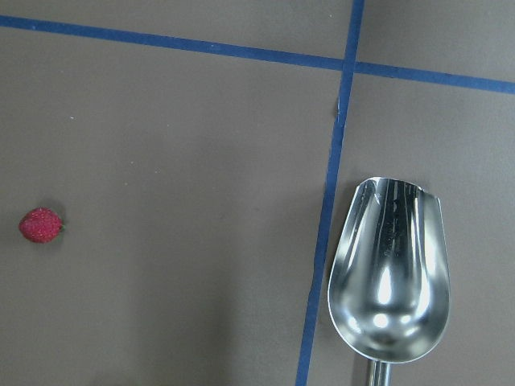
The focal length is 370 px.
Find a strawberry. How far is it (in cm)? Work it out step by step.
Pixel: (39, 225)
Edges: (28, 213), (53, 238)
Apparent size = √((53 − 28)² + (238 − 213)²) = 35 px
True size ≈ 3.0 cm
Distance = focal length × true size / apparent size = 370 × 3.0 / 35 = 31.7 cm
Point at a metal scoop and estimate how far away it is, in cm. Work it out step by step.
Pixel: (395, 274)
Edges: (328, 282), (449, 279)
Apparent size = √((449 − 328)² + (282 − 279)²) = 121 px
True size ≈ 9.9 cm
Distance = focal length × true size / apparent size = 370 × 9.9 / 121 = 30.3 cm
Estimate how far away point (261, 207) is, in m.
0.335
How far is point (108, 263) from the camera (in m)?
0.340
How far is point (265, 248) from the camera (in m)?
0.336
